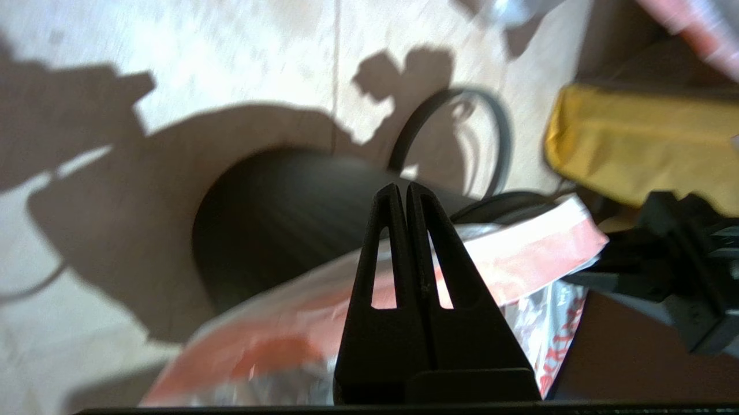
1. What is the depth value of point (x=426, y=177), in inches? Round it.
21 inches.
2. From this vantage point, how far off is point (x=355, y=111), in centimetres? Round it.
42 centimetres.
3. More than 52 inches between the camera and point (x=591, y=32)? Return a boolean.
False
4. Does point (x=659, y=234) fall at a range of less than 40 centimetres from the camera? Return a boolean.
True
